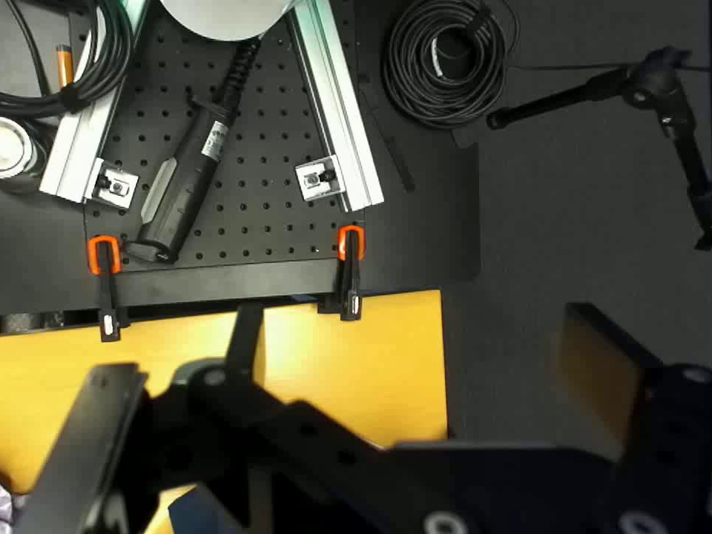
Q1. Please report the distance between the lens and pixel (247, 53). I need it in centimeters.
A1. 64.1 cm.

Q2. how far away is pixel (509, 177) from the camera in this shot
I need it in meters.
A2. 1.753 m.

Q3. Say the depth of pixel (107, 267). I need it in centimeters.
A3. 59.5 cm.

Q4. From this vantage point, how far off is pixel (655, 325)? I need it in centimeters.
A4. 194.2 cm.

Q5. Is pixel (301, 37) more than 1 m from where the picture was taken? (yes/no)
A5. No.

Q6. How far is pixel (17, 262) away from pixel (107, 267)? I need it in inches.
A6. 4.4 in.

